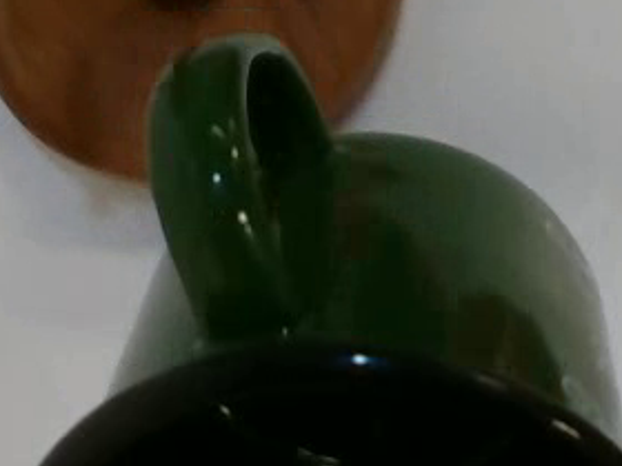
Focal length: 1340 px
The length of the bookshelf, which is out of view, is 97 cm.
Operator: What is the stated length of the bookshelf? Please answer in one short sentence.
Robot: The stated length of the bookshelf is 97 cm.
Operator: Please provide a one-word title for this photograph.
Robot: Mug
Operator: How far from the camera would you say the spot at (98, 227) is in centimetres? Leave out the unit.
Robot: 45.2
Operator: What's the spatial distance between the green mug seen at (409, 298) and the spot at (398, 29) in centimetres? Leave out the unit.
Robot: 29.7
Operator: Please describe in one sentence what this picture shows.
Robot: The picture shows a close view of a glossy green mug with a looped handle and a dark rim, with part of a round brown object behind it on a pale surface.
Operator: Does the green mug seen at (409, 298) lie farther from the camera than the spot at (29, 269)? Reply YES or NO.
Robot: NO
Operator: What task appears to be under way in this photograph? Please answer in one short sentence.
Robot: No specific task is evident, although the camera is positioned close to a green mug.
